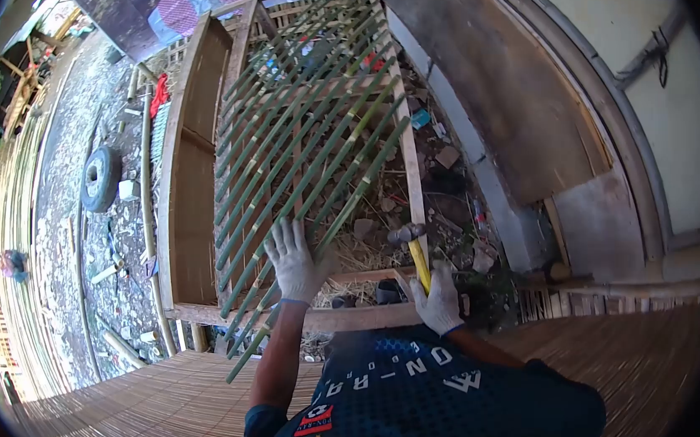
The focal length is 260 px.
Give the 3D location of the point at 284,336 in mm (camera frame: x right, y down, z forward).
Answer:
(-120, 223, 435)

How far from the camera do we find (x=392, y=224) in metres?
1.35

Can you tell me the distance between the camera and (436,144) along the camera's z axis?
54.94 inches

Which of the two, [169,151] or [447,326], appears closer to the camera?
[447,326]

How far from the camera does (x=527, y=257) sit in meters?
1.03

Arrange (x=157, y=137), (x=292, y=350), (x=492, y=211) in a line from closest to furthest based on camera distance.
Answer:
(x=292, y=350) → (x=492, y=211) → (x=157, y=137)

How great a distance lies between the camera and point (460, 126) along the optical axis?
1.24 m

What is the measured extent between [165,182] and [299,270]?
523 mm

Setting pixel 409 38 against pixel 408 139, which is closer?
pixel 408 139

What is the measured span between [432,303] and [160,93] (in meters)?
2.41

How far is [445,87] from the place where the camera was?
120.1cm

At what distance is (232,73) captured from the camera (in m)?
0.66

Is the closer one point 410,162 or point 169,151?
point 410,162

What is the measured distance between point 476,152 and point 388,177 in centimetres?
50.5

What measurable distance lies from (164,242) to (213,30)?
98.0cm

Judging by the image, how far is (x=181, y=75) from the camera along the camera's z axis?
2.214 ft

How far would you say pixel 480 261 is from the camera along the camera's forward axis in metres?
1.20

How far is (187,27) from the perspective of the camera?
112.9cm

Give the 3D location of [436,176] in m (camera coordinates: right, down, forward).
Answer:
(0.497, -0.238, 1.398)

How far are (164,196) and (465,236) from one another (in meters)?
1.37

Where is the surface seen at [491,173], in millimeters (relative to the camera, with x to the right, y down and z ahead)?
(711, -216, 1133)

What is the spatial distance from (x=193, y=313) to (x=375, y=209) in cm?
102.3

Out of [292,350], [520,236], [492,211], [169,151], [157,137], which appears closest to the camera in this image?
[292,350]
